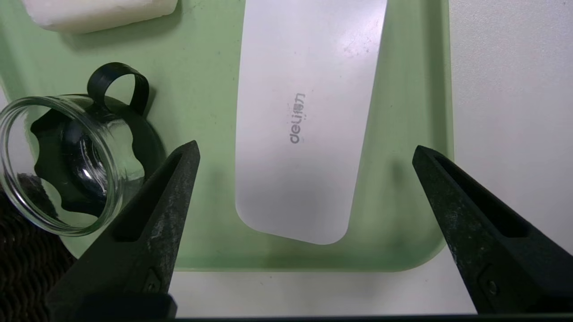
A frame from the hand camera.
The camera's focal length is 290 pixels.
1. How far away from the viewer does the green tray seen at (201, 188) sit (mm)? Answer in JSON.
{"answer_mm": 189}
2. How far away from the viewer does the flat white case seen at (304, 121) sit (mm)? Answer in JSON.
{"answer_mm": 129}
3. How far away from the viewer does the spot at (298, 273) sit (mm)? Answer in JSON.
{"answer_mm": 188}
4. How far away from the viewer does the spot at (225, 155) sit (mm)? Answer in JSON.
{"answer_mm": 179}
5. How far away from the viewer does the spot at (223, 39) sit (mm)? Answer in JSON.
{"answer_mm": 161}
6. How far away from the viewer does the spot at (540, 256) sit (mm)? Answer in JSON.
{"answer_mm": 68}
